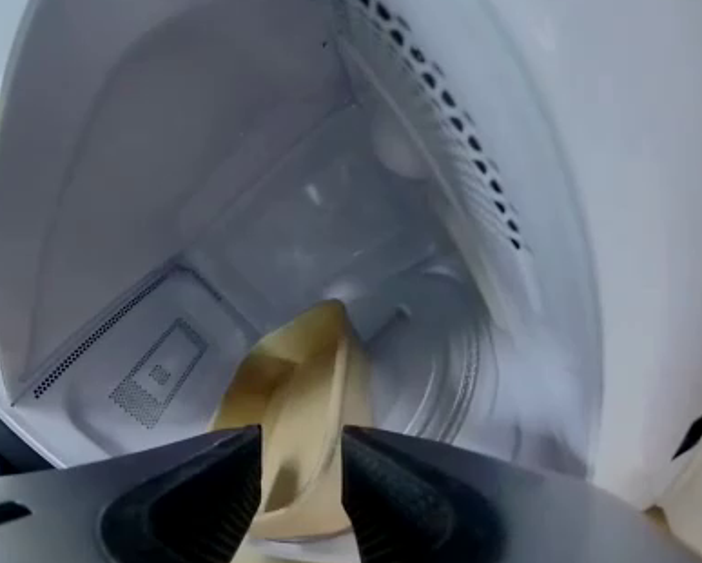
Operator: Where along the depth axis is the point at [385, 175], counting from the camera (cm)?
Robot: about 27.1 cm
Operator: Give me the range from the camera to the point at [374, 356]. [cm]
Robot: about 22.7 cm
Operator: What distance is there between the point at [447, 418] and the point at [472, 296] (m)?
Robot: about 0.104 m
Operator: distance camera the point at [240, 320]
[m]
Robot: about 0.374 m
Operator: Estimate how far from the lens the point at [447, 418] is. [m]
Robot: about 0.149 m
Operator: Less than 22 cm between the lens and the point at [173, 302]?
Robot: no
